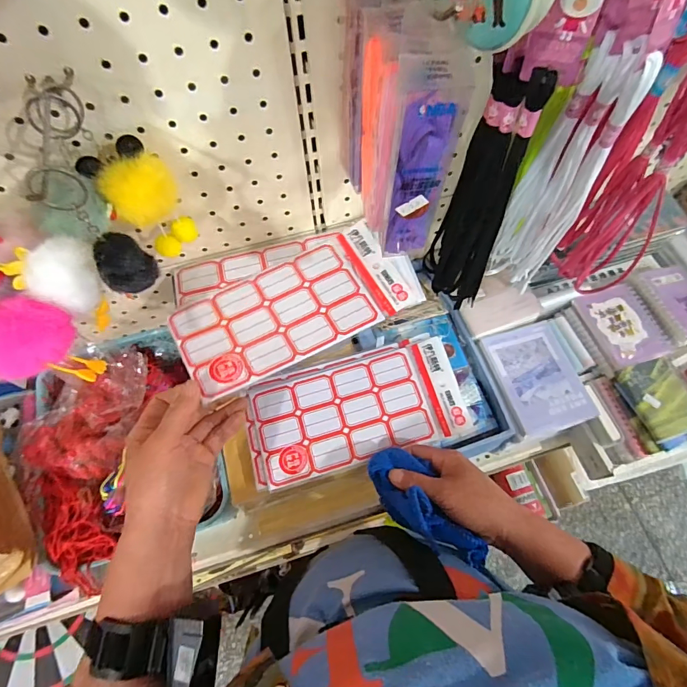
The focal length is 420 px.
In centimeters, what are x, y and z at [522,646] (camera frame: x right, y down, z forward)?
(9.9, 16.7, 22.0)

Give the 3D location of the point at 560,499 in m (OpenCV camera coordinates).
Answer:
(0.386, 0.279, 0.718)

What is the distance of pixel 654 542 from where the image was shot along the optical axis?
117.7cm

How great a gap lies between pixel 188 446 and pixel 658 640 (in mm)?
366

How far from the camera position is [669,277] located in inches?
23.02

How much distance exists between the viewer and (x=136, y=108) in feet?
1.080

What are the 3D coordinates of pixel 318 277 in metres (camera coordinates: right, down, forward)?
(-0.026, -0.071, 0.462)

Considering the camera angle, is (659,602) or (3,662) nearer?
(659,602)

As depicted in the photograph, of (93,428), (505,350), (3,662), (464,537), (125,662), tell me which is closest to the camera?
(125,662)

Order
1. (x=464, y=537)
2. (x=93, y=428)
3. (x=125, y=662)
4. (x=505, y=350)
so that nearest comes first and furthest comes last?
(x=125, y=662), (x=464, y=537), (x=93, y=428), (x=505, y=350)

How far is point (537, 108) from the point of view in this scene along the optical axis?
0.304m

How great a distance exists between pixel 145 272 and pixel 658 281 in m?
0.659

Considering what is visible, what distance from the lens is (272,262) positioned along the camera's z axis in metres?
0.475

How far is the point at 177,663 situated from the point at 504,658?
0.223m

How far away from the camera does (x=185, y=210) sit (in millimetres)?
418

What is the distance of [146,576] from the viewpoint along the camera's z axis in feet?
1.029

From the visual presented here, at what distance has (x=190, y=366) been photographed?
0.410 m

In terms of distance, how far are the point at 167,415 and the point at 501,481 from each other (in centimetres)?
54.8

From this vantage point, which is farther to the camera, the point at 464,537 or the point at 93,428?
the point at 93,428

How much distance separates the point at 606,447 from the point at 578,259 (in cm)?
23.8

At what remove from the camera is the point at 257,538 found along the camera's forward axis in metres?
0.541

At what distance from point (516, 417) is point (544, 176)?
27.7 centimetres
